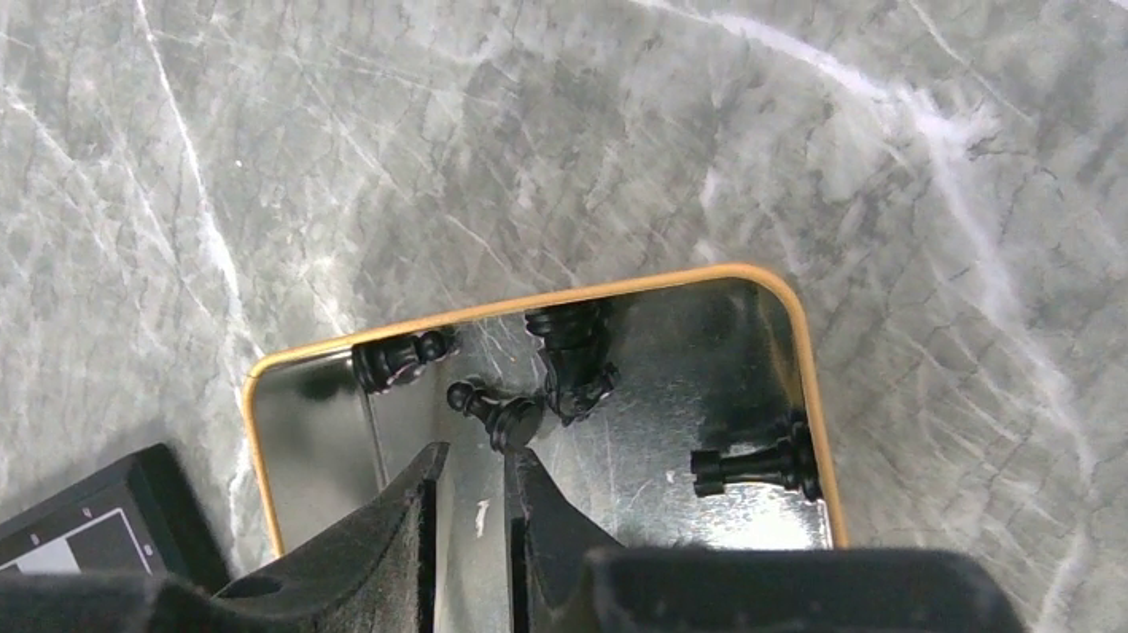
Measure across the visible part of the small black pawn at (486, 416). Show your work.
Real size ≈ 2.4 cm
Edges: (452, 408), (537, 430)
Size in pixels = √((537 − 452)² + (430 − 408)²) = 88 px
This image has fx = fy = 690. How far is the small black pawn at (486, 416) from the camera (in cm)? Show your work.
Distance = focal length × real size / size in pixels = 690 × 2.4 / 88 = 18.8 cm
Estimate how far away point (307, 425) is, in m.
0.186
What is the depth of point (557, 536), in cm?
9.5
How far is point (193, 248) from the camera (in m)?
0.215
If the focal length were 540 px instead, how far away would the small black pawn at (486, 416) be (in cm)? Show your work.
Distance = focal length × real size / size in pixels = 540 × 2.4 / 88 = 14.7 cm
